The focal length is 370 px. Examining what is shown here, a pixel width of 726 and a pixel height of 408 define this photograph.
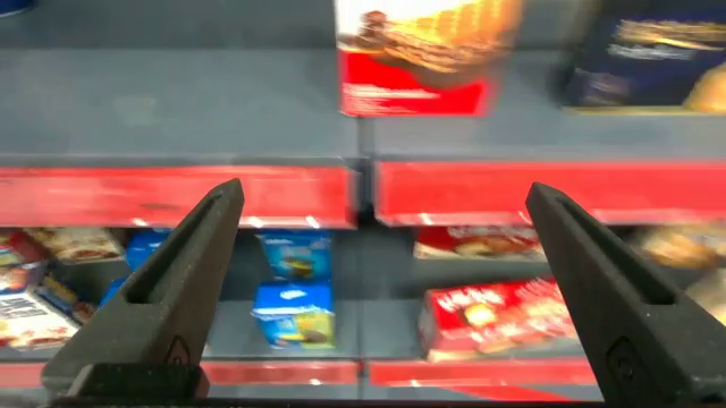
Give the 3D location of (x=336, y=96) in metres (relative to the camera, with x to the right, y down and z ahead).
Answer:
(-0.017, -0.074, 0.259)

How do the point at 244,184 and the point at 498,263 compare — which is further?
the point at 498,263

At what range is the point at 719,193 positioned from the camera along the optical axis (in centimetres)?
22.9

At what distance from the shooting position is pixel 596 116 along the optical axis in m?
0.246

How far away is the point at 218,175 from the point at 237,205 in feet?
0.394

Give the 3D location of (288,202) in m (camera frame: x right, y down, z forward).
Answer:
(-0.045, 0.000, 0.233)

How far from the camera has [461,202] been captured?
0.233 meters

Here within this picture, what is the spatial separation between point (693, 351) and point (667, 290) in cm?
1.6

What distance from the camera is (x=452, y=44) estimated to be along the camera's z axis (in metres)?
0.209

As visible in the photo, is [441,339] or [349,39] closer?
[349,39]

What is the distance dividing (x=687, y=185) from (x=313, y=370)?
471 millimetres

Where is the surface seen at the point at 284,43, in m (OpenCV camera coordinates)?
(-0.063, -0.131, 0.302)

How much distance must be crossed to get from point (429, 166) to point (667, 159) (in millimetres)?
143

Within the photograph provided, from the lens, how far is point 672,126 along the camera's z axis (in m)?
0.238

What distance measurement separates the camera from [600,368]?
86 millimetres

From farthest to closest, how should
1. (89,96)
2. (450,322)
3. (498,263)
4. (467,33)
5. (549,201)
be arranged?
1. (498,263)
2. (450,322)
3. (89,96)
4. (467,33)
5. (549,201)

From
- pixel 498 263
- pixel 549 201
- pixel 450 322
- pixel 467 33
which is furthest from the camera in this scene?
pixel 498 263

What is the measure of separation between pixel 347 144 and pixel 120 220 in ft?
0.514

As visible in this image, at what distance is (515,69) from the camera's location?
282 mm

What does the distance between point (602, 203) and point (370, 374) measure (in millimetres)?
414

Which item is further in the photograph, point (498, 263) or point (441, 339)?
point (498, 263)

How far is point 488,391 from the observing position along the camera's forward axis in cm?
54.6

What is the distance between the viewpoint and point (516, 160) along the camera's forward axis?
223mm
